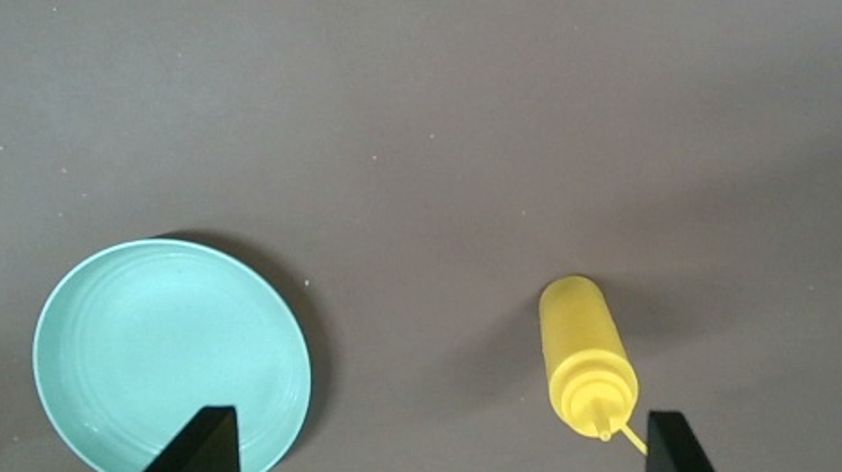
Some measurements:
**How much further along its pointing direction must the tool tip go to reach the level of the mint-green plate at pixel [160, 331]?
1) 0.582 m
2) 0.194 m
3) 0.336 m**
3)

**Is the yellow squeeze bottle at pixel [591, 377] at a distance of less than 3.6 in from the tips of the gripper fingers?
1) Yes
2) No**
2)

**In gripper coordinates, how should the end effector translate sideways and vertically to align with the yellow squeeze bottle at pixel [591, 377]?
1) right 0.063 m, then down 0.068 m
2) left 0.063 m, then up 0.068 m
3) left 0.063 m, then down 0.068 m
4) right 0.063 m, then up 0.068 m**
1)

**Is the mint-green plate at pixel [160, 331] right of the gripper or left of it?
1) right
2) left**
2)

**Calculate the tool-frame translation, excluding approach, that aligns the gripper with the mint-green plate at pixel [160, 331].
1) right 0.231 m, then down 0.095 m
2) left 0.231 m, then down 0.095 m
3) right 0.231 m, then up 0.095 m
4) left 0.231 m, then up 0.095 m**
2)

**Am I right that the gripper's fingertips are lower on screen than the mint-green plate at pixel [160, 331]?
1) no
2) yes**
2)

